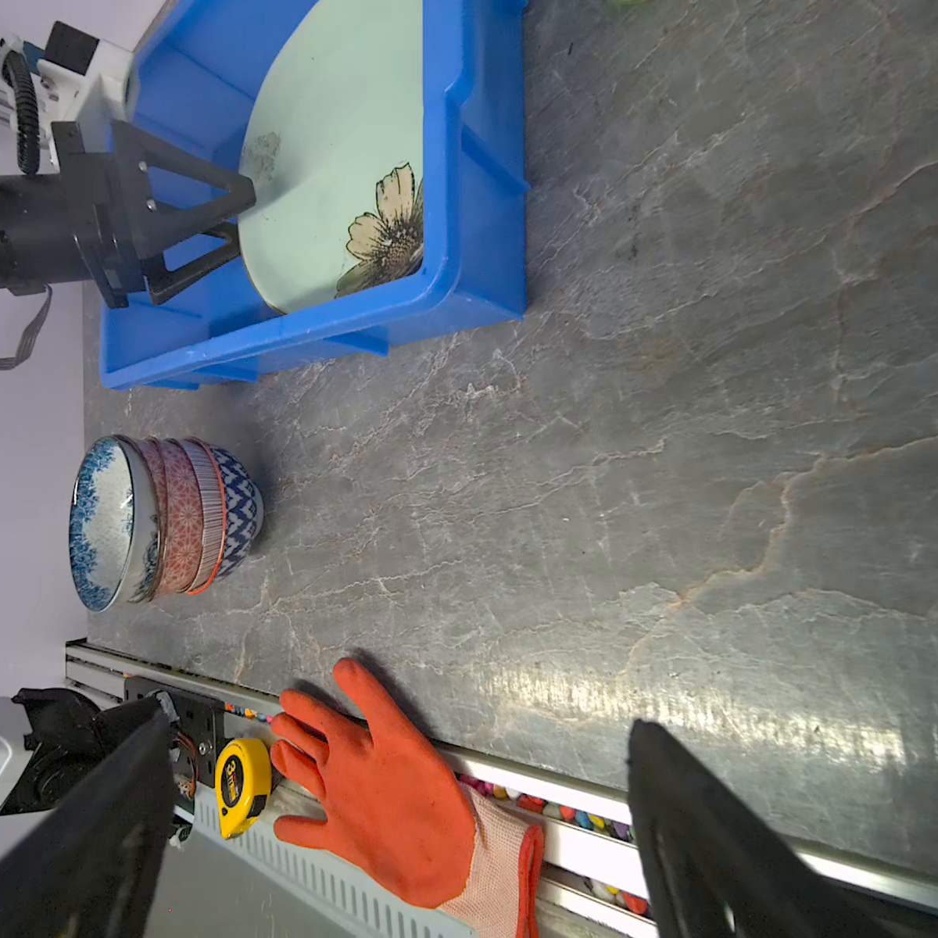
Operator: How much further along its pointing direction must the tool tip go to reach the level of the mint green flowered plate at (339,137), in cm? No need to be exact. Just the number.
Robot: 34
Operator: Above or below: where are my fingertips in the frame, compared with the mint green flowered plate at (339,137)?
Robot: below
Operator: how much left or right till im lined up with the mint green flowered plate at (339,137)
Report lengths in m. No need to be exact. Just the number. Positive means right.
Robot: -0.04
